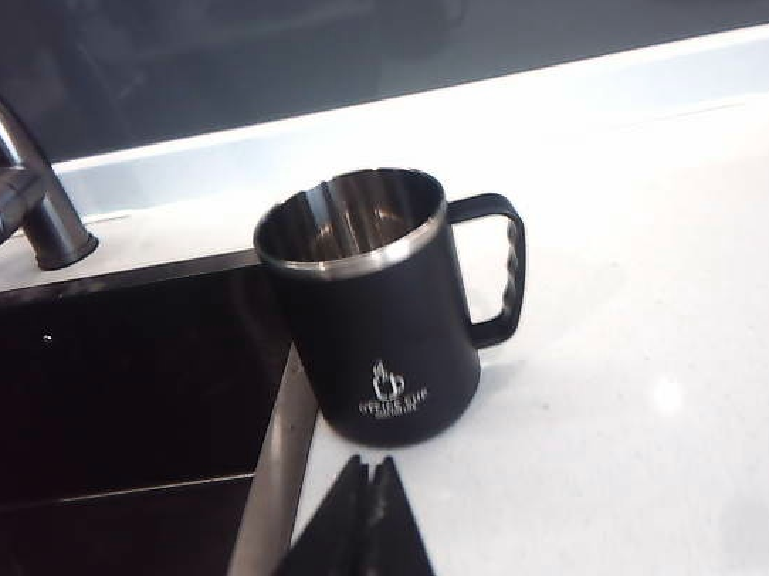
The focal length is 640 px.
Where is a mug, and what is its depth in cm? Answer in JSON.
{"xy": [378, 307], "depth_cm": 25.5}
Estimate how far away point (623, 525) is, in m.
0.249
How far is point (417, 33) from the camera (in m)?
0.528
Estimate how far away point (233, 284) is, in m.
0.469
